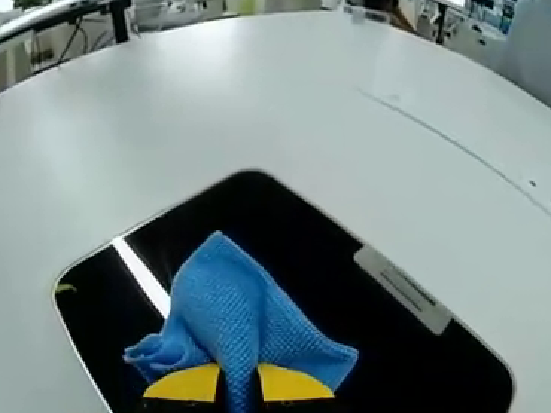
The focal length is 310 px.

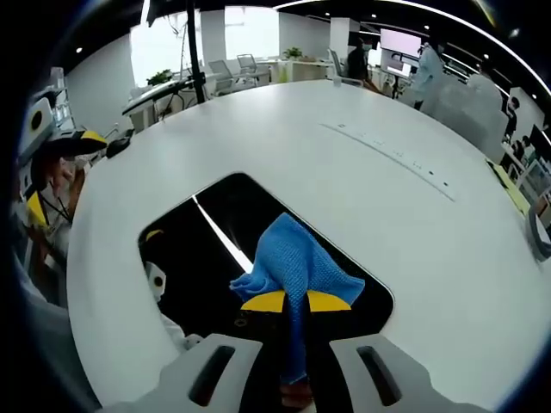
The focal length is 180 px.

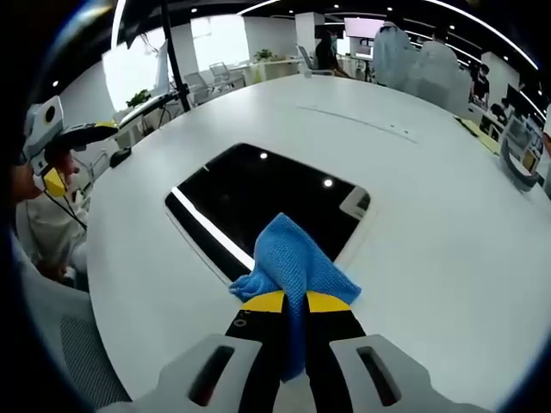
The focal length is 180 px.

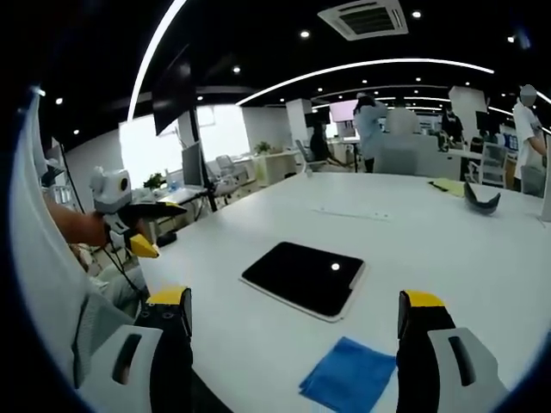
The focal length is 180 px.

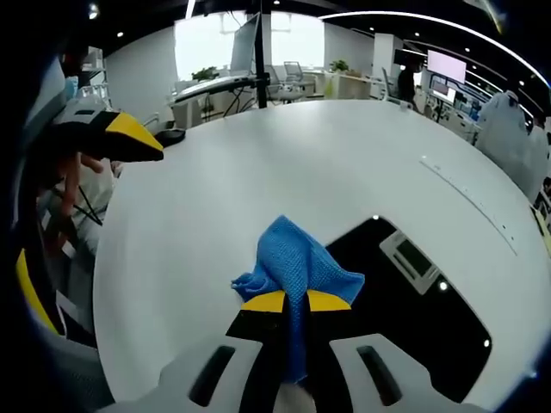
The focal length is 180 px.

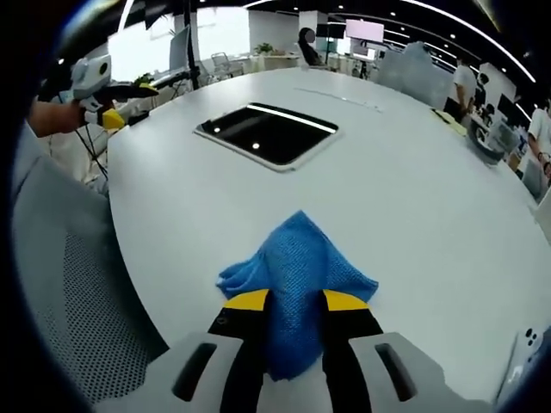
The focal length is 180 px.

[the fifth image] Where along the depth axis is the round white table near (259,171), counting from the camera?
254 mm
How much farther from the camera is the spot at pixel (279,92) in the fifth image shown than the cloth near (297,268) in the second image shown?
2339 mm
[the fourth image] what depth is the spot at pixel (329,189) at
857 mm
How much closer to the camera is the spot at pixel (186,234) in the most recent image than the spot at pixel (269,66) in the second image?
3158 mm
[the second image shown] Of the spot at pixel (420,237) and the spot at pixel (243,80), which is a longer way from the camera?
the spot at pixel (243,80)
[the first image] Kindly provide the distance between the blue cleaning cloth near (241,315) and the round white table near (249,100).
257 mm
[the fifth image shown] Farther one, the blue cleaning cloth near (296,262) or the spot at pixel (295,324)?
the blue cleaning cloth near (296,262)
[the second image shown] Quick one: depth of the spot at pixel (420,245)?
157 mm
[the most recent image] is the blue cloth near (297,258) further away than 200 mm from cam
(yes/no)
no
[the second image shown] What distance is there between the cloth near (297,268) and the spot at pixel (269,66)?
4717 mm
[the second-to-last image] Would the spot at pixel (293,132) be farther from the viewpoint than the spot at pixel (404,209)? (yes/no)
yes
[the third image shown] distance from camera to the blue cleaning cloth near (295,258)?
117 mm
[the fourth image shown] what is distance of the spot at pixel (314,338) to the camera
217 mm
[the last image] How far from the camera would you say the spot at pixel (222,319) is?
71 mm
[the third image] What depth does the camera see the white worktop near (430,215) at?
166 mm
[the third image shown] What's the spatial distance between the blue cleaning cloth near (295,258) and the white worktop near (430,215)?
175 mm
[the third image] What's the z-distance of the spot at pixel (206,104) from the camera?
590 mm
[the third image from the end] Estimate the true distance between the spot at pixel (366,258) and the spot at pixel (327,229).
169 mm
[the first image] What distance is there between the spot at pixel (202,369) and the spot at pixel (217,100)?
280 mm
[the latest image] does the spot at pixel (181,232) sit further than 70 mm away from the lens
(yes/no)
yes
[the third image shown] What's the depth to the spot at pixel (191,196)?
216 mm
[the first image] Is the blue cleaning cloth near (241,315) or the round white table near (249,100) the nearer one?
the blue cleaning cloth
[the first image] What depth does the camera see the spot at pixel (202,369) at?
97 mm
